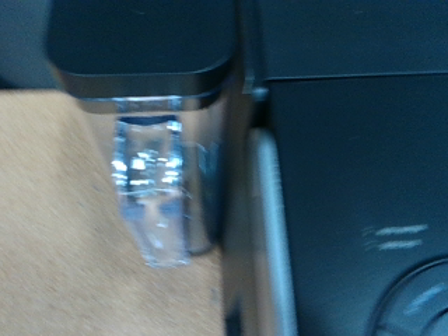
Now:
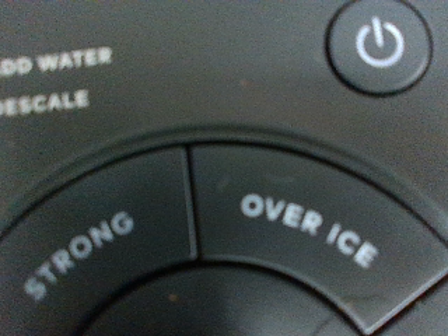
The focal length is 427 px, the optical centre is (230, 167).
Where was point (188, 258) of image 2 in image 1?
out of view
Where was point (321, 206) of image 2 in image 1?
out of view
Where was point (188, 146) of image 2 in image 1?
out of view
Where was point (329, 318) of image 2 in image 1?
out of view
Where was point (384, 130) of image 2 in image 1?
out of view
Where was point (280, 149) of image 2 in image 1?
out of view
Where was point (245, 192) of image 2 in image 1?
out of view
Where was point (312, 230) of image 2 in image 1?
out of view
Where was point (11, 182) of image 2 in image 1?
[399, 271]
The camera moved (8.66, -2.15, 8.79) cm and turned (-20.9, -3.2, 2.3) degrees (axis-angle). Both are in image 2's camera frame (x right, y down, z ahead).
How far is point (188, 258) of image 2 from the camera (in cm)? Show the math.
Same point in image 1: out of view, so can't triangulate
Estimated depth ≈ 4.7 cm
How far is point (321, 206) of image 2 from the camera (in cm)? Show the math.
Same point in image 1: out of view, so can't triangulate
Estimated depth ≈ 4.8 cm
